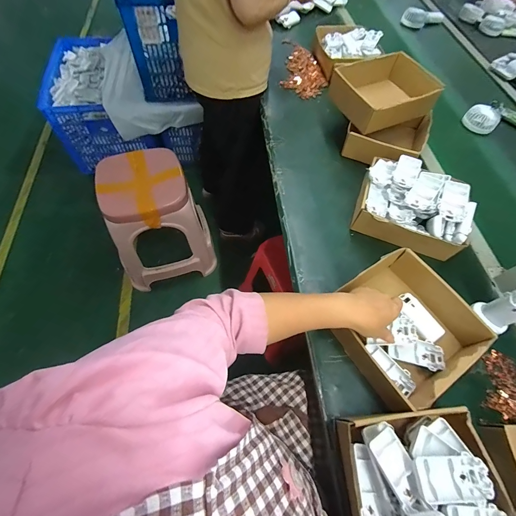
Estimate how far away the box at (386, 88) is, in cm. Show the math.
Edges: (335, 105), (431, 74)
True size ≈ 26.0 cm
Size in the image = √((431 − 335)² + (105 − 74)²) = 101 px
Focal length ≈ 270 px
Distance from the camera = focal length × true size / size in the image = 270 × 26.0 / 101 = 69.5 cm
